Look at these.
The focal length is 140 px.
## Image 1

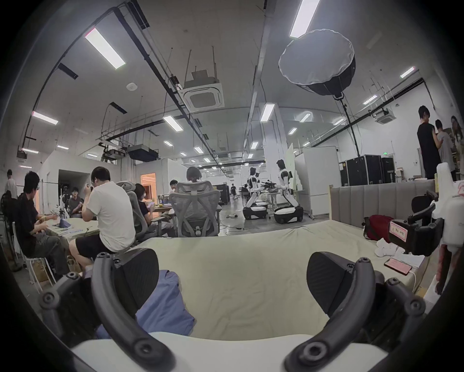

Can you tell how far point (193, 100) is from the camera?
I'd say 9.6 feet.

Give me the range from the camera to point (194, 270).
I'd estimate 2.2 feet.

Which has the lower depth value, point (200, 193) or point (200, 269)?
Point (200, 269) sits closer.

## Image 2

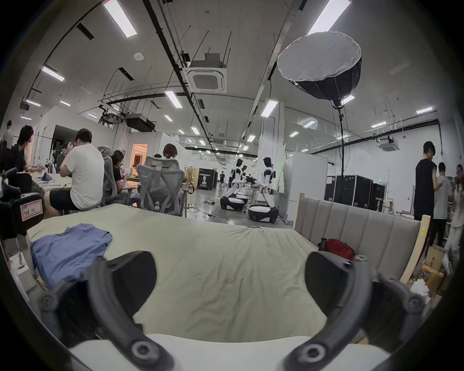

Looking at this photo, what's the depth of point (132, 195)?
Point (132, 195) sits about 5.4 feet away.

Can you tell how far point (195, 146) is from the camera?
Maybe 27.1 feet.

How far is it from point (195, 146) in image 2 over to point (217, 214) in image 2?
Just about 20.2 feet.

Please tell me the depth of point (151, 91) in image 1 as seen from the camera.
Estimated at 13.1 feet.

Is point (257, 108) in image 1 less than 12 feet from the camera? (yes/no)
no

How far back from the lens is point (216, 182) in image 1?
The depth is 27.2 feet.

